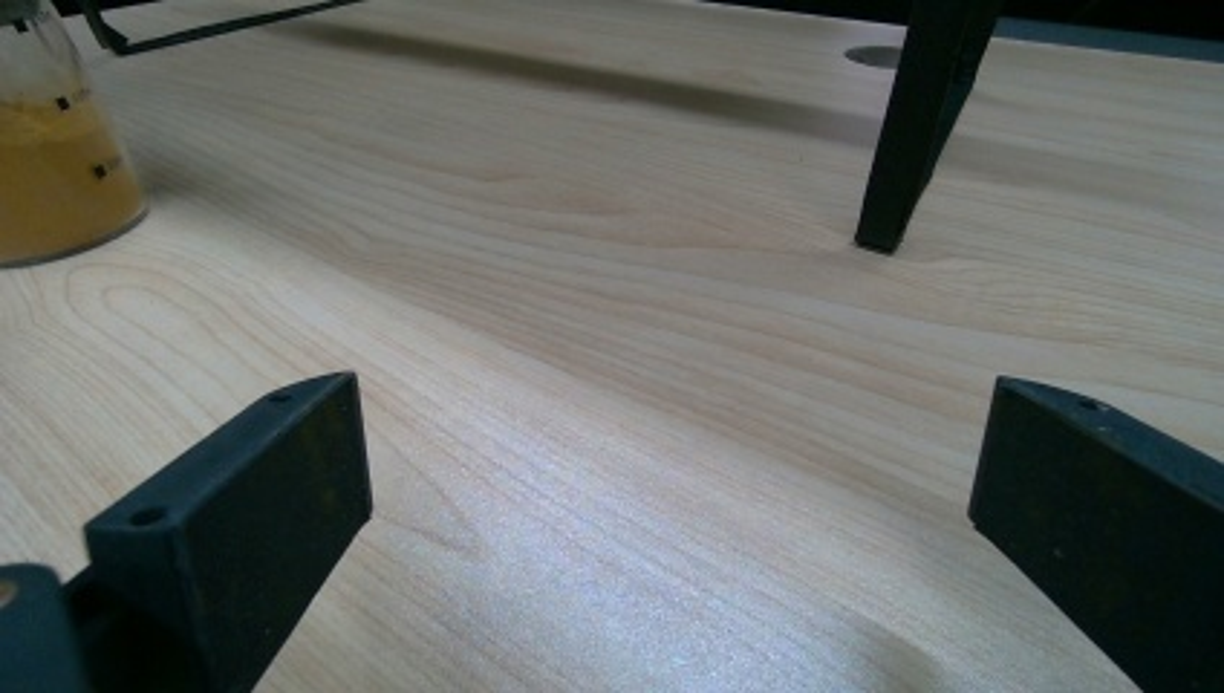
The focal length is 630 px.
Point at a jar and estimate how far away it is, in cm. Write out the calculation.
Position in the image: (50, 160)
Edge pixels: (73, 44), (73, 252)
Span in pixels = 252 − 44 = 208 px
Real span ≈ 8.7 cm
Depth = focal length × real span ÷ span in pixels = 630 × 8.7 ÷ 208 = 26.4 cm
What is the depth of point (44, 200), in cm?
25.6
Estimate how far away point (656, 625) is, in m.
0.143
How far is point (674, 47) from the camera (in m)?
0.533
